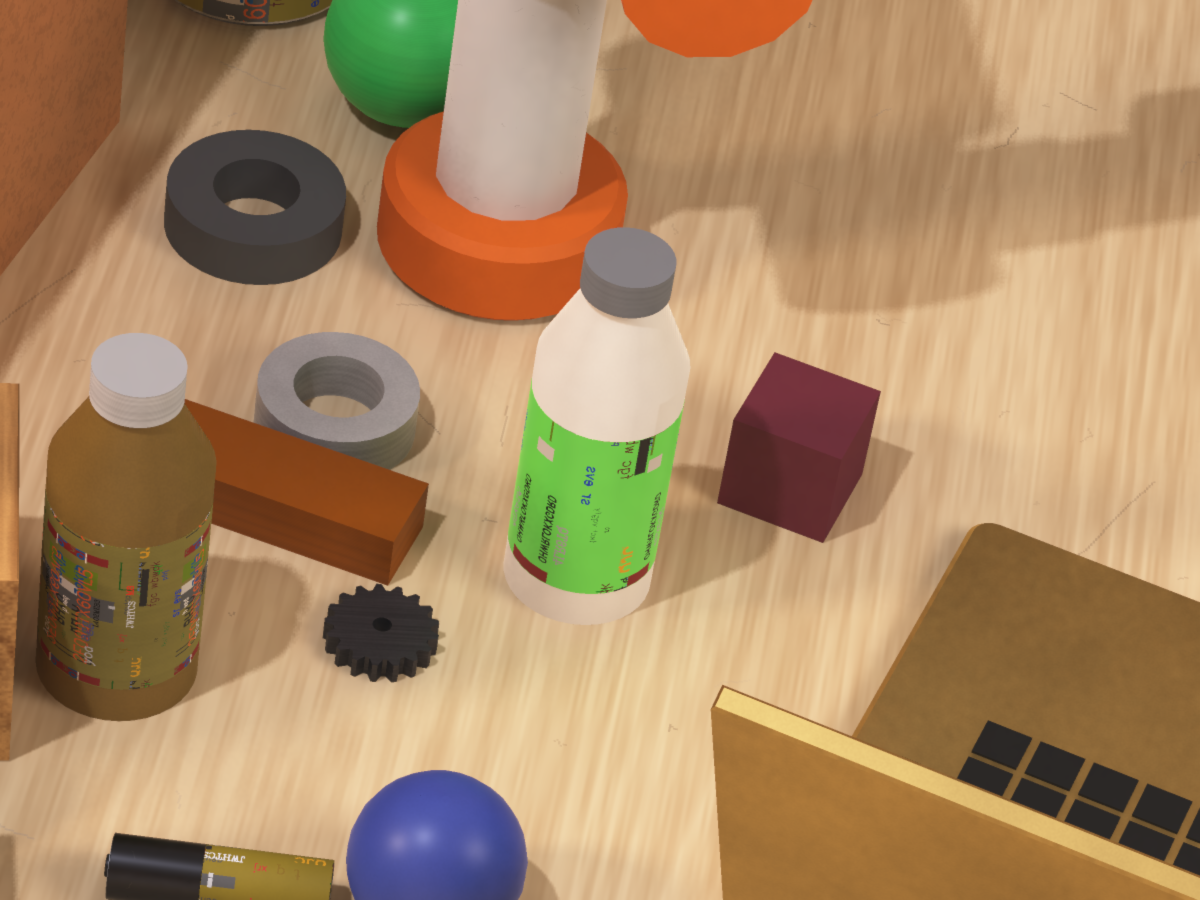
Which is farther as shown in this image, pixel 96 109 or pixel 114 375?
pixel 96 109

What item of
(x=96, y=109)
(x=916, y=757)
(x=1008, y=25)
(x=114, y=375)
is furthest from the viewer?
(x=1008, y=25)

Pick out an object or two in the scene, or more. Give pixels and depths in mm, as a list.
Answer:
- block (798,447): 1582 mm

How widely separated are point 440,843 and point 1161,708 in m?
0.279

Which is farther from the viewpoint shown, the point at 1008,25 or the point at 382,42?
the point at 1008,25

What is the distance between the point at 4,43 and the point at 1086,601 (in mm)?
419

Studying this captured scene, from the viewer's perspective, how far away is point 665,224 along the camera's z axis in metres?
1.721

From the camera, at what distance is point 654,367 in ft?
4.896

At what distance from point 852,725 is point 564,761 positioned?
0.332ft

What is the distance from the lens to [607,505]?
4.994ft

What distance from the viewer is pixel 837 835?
130.5cm

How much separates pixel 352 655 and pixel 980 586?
221 mm

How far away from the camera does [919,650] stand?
5.099 ft

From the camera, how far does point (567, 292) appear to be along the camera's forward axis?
5.464 ft

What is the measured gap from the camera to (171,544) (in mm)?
1452

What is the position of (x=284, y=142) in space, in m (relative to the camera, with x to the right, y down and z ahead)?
(-0.117, -0.114, 1.699)

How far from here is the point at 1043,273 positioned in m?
1.728

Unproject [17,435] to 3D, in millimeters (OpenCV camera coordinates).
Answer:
(-187, -5, 1473)
